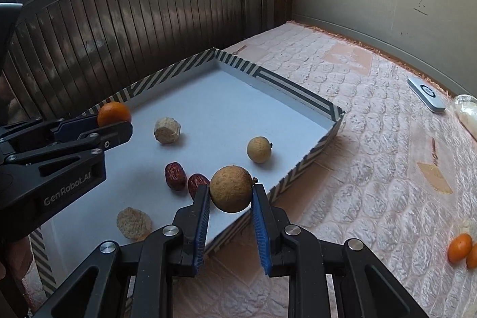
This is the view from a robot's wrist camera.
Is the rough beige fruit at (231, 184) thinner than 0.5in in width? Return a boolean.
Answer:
false
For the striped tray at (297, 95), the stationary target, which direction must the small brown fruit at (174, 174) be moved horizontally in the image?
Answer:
right
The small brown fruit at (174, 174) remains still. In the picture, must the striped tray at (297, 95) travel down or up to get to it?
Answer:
down
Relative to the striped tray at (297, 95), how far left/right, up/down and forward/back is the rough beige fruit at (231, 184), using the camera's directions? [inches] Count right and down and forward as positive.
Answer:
(-3.2, 3.0, -4.8)
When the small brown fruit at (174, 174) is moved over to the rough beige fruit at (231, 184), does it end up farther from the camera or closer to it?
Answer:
closer
